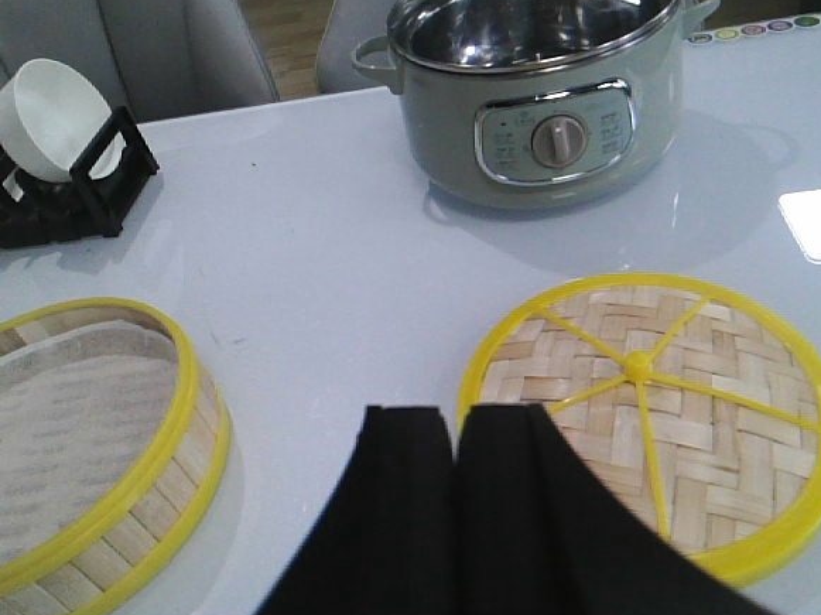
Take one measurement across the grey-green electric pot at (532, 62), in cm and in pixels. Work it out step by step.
Physical size ~ 25.1 cm
Opposite edges: (369, 77), (681, 77)
Apparent size = 681 - 369 = 312 px
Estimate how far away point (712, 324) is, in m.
0.435
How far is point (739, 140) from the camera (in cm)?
61.9
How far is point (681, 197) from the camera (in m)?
0.575
